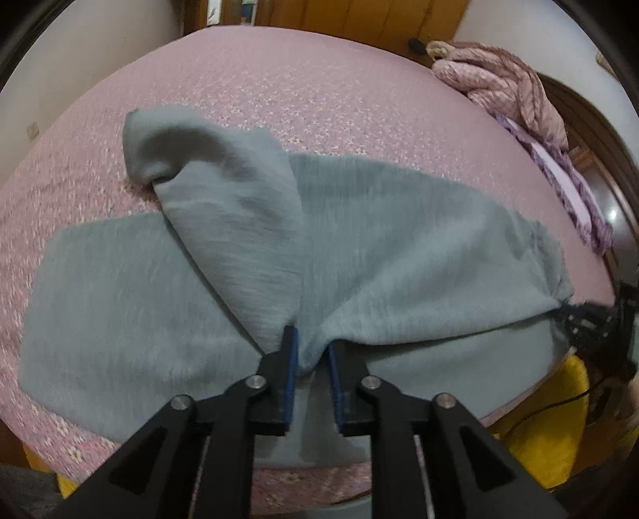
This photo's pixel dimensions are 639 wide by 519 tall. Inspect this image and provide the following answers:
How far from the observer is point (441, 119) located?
42.9 cm

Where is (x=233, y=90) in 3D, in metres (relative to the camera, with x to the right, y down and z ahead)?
(-0.127, -0.298, 0.304)

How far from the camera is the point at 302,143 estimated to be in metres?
0.25

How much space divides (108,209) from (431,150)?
437mm

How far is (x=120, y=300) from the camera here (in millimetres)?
125

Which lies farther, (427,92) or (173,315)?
(427,92)

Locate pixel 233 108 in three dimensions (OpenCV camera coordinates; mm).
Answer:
(-109, -229, 273)

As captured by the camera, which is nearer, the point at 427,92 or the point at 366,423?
the point at 366,423

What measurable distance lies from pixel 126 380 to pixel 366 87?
2.000 feet

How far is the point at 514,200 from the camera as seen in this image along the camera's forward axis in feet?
1.09

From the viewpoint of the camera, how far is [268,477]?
0.11 meters

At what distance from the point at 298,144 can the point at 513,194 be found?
0.43 metres

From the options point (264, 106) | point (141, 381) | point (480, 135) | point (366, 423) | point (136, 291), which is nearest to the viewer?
point (366, 423)

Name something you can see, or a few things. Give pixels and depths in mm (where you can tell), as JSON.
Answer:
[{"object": "wooden headboard", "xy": [599, 132]}, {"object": "grey pants", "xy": [399, 248]}, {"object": "pink floral bed", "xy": [279, 100], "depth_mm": 305}, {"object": "pink quilt", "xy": [503, 83]}]

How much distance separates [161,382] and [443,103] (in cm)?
87.8

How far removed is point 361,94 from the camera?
15.08 inches

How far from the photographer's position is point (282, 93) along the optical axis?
1.053 feet

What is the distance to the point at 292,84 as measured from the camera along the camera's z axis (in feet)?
1.14
